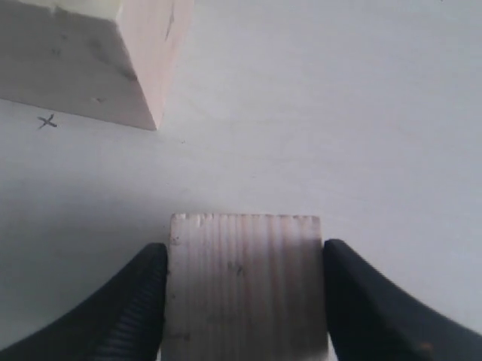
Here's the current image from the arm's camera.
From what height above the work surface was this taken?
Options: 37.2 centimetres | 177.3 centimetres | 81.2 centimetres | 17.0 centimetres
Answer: 17.0 centimetres
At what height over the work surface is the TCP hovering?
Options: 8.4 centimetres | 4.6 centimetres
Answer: 4.6 centimetres
